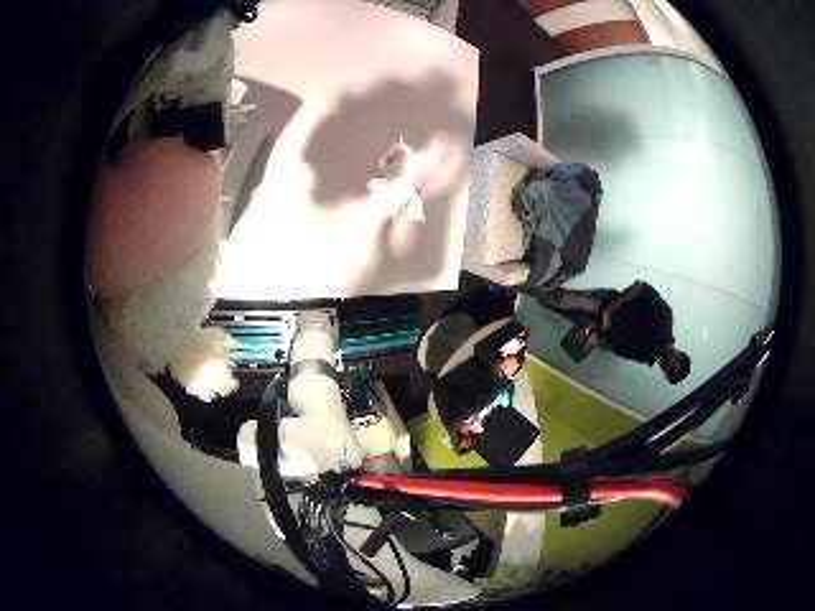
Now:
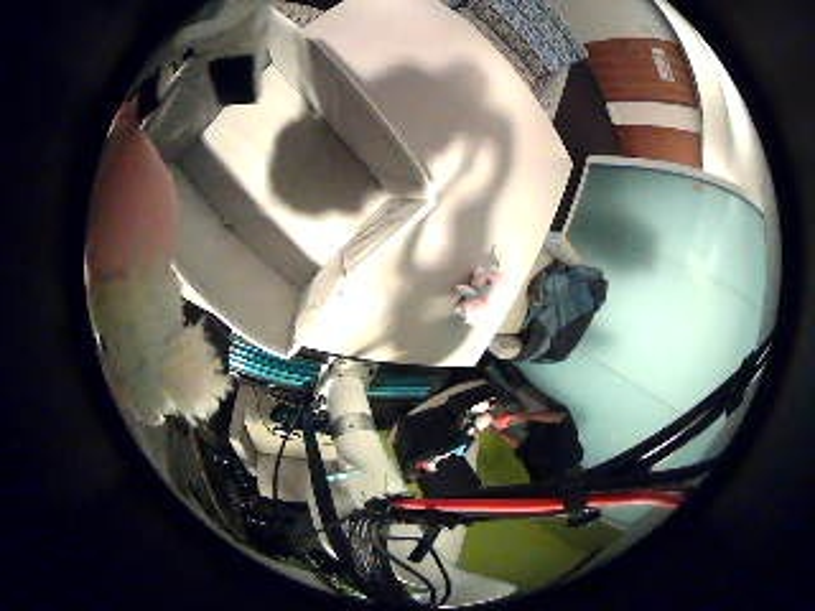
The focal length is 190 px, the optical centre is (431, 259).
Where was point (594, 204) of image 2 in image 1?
[559, 109]
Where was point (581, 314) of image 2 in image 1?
[582, 214]
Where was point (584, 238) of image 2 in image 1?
[561, 142]
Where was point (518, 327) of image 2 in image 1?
[520, 249]
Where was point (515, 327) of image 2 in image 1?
[517, 250]
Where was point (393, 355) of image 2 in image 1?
[336, 286]
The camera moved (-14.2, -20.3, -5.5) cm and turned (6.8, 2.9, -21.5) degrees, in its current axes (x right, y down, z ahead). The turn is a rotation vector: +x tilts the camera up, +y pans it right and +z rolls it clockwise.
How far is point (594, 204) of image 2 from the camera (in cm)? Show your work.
Same point in image 1: (559, 109)
Lens distortion: too large to triangulate
Depth ≈ 179.9 cm
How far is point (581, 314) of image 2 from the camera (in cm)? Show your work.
Same point in image 1: (582, 214)
Lens distortion: too large to triangulate
Depth ≈ 110.4 cm
